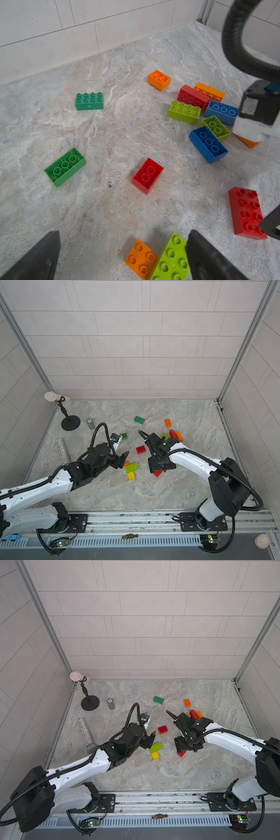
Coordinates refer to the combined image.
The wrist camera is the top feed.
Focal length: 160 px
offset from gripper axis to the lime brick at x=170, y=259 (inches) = right by 2.2, down by 4.1
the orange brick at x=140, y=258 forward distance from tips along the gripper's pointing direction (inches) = 2.2
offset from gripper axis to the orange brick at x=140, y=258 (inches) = right by 0.9, down by 4.8
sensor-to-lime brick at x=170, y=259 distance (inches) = 7.2
